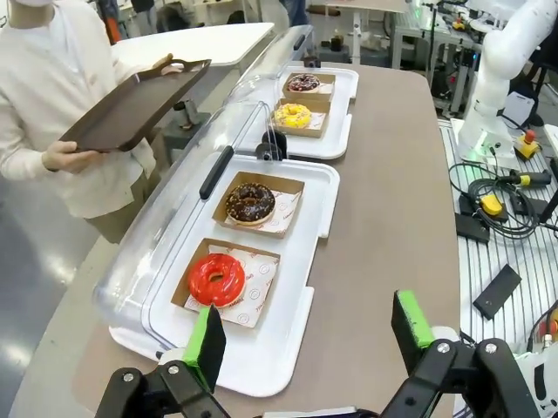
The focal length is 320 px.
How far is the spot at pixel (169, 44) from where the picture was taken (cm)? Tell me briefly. The estimated depth of the spot at pixel (169, 44) from the camera is 141.9 centimetres.
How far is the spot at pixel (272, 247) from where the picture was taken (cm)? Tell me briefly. The estimated depth of the spot at pixel (272, 247) from the camera is 54.4 centimetres.
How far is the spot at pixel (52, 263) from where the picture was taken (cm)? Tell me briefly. The estimated depth of the spot at pixel (52, 263) from the camera is 163.8 centimetres.
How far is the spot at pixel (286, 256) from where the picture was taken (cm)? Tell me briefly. The estimated depth of the spot at pixel (286, 256) from the camera is 53.2 centimetres.
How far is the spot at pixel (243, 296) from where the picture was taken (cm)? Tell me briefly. The estimated depth of the spot at pixel (243, 296) from the camera is 48.9 centimetres.
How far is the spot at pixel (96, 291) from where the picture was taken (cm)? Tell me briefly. The estimated depth of the spot at pixel (96, 291) from the camera is 33.6 centimetres.
